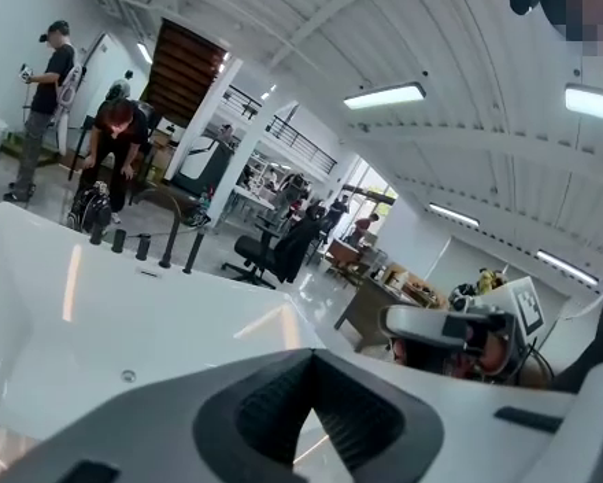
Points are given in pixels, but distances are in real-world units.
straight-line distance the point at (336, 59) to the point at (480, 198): 3.08m
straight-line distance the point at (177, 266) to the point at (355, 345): 1.98m
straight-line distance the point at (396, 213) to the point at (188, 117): 4.93m
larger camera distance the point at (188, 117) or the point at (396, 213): the point at (396, 213)
